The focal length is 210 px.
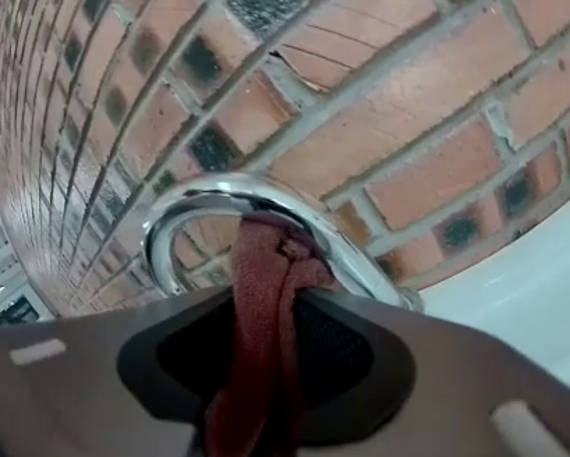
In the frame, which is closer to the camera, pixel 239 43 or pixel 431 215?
pixel 239 43

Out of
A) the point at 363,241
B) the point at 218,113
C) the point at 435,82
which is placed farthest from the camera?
the point at 363,241

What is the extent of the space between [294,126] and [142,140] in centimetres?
16.4

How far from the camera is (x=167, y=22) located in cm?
11.0

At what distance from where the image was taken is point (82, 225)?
0.327m

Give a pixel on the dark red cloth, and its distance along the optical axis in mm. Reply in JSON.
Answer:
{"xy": [265, 339], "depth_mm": 95}

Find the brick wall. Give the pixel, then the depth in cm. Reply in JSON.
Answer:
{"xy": [388, 11], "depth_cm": 8.4}

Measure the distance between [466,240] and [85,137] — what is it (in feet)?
1.513

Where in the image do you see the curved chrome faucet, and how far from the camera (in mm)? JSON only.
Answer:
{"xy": [195, 209], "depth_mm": 100}

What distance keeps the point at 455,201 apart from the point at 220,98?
21.0 centimetres

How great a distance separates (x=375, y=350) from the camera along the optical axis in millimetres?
57

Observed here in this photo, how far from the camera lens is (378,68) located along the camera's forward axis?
0.356 feet

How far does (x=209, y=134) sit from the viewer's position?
0.163m

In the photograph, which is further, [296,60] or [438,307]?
[438,307]

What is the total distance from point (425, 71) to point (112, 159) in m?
0.335

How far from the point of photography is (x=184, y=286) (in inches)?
6.03

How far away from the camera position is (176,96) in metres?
0.148

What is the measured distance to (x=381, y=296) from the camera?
5.10 inches

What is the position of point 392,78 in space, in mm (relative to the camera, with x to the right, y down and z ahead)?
(74, -97, 110)

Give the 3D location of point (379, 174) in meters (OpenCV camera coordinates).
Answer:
(0.073, -0.039, 0.151)
